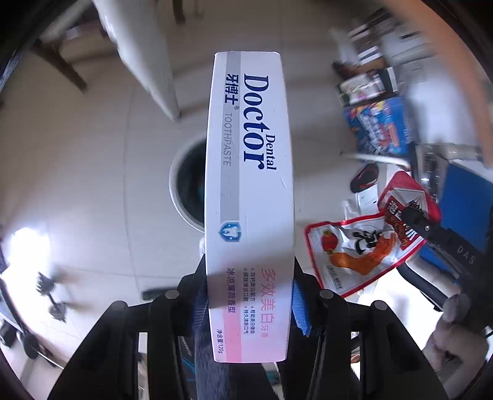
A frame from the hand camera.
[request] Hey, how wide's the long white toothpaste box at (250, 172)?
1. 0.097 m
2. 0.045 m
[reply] 2
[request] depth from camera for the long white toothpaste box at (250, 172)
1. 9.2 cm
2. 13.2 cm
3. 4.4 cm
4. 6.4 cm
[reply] 1
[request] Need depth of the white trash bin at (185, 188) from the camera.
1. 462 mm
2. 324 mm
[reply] 1
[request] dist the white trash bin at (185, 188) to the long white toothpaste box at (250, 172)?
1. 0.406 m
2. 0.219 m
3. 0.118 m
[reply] 1
